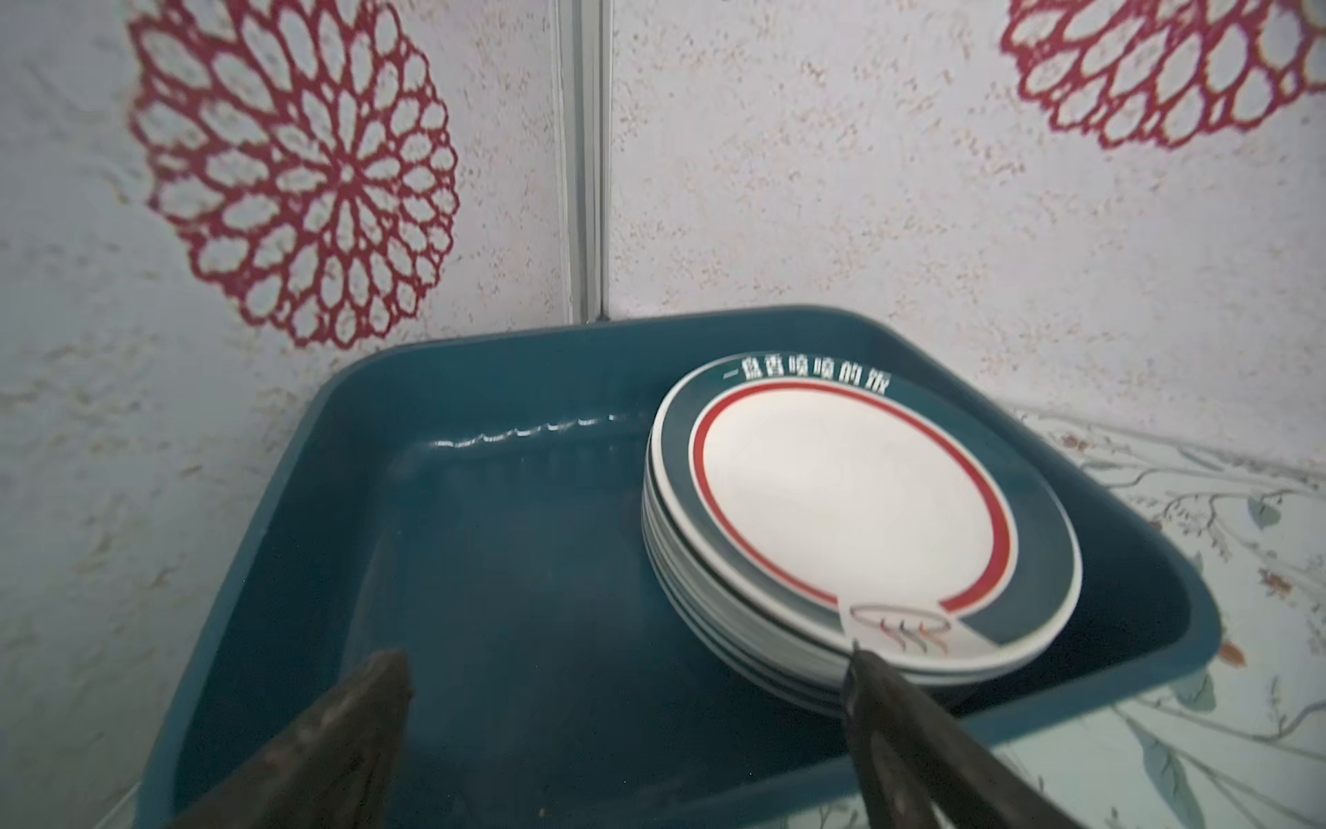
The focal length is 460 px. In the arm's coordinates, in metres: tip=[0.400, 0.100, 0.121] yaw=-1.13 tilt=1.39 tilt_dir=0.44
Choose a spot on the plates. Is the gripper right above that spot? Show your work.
Plates: at (853, 494)
Spot straight below the gripper: below the picture
Gap right in the picture ≈ 0.118 m
Gap up in the picture ≈ 0.117 m
Picture right, in the arm's axes = (cos(yaw), sin(yaw)) = (cos(-1.13), sin(-1.13)) = (0.427, -0.904)
Picture up, in the arm's axes = (-sin(yaw), cos(yaw)) = (0.904, 0.427)
Move = gap right × picture right + gap up × picture up = 0.118 × (0.427, -0.904) + 0.117 × (0.904, 0.427) = (0.156, -0.057) m
New position = tip + move = (0.400, 0.100) + (0.156, -0.057) = (0.556, 0.043) m
Length of the move = √(0.156² + (-0.057)²) = 0.166 m
Lined up (within 0.02 m)? 0.166 ≥ 0.02, so no
